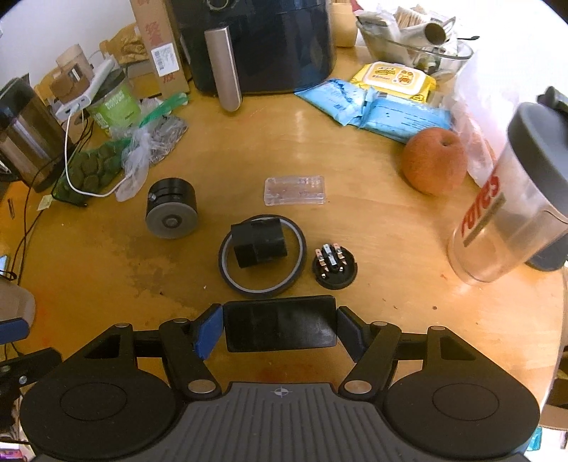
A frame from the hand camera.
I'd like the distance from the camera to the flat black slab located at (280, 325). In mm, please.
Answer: Roughly 139 mm
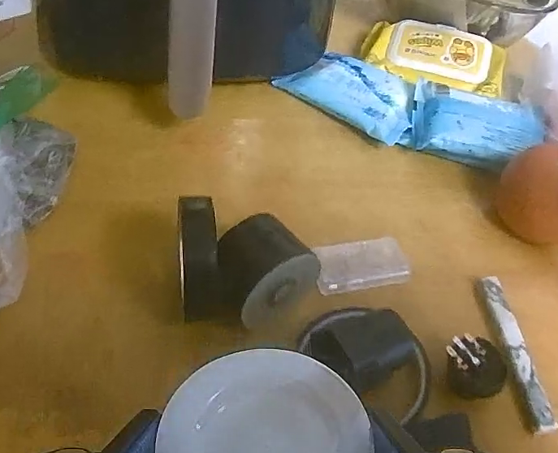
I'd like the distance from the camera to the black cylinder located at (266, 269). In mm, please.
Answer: Roughly 329 mm
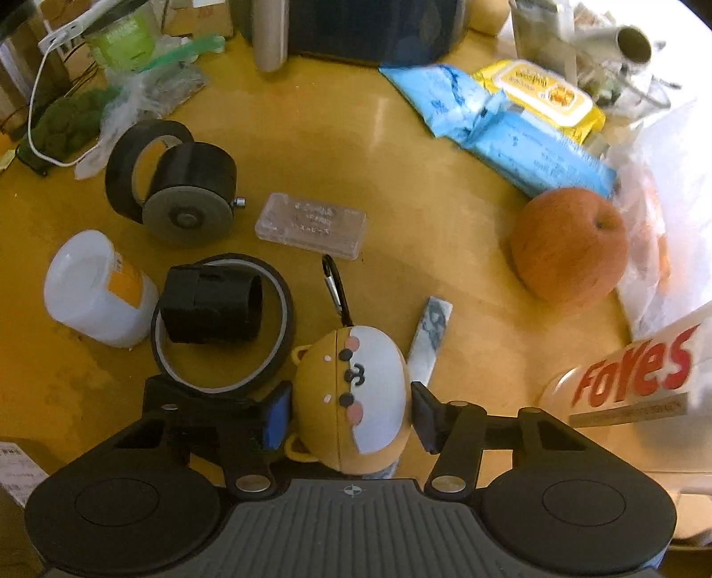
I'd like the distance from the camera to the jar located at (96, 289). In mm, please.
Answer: Roughly 130 mm
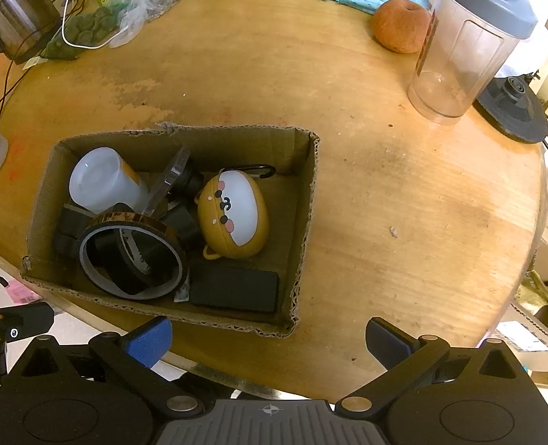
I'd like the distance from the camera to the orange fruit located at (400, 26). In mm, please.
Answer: Roughly 278 mm
